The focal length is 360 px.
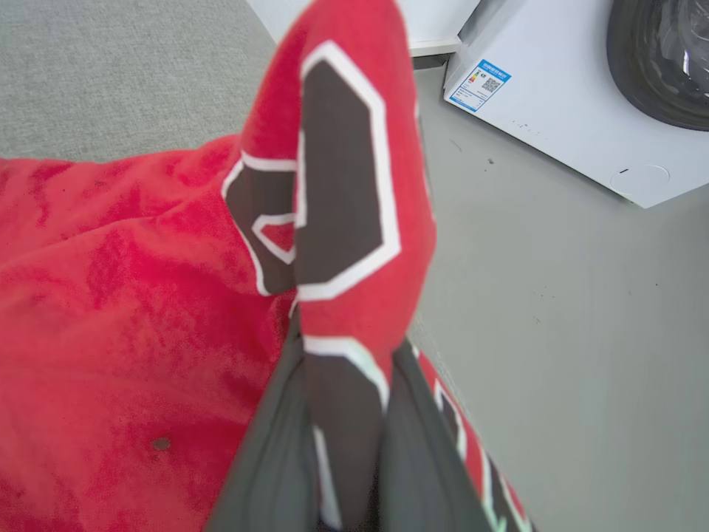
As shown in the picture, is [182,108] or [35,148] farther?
[182,108]

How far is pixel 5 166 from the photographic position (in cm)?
13.9

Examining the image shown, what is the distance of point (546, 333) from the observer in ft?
2.034

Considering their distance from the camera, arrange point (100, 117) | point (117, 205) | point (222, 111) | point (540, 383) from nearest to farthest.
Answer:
1. point (117, 205)
2. point (100, 117)
3. point (222, 111)
4. point (540, 383)

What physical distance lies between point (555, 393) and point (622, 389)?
150mm

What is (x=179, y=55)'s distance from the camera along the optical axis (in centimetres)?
20.3

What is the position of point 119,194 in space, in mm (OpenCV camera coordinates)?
(-96, -29, 144)

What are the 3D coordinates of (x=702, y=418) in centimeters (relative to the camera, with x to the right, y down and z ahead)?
(66.6, 29.2, 68.8)

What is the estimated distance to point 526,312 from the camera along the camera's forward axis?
2.039 ft

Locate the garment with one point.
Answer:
(92,333)

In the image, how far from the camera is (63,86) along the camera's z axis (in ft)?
0.544

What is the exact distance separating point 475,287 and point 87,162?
55.9cm

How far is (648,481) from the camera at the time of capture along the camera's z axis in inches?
23.28

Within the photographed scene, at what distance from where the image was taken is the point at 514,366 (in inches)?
22.66

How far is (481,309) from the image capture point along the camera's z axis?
595 millimetres

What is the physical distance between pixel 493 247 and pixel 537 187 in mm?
199

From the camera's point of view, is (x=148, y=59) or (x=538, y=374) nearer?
(x=148, y=59)

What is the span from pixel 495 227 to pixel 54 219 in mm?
653
